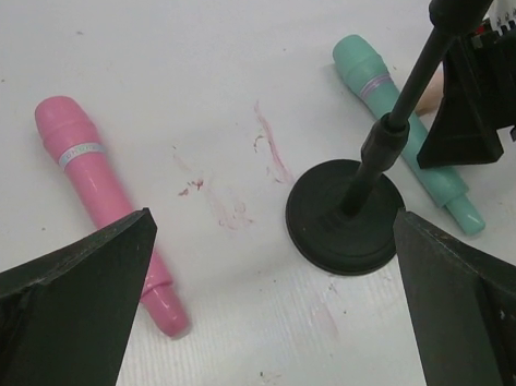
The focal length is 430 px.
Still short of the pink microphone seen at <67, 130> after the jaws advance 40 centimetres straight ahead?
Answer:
No.
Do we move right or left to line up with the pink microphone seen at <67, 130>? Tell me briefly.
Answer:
Left!
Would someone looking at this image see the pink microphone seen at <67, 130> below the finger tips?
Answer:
No.
